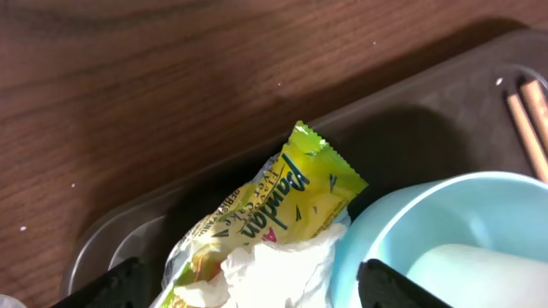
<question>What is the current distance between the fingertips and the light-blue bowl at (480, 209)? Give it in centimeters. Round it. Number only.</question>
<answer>14</answer>
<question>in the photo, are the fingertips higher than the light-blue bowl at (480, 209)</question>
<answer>no</answer>
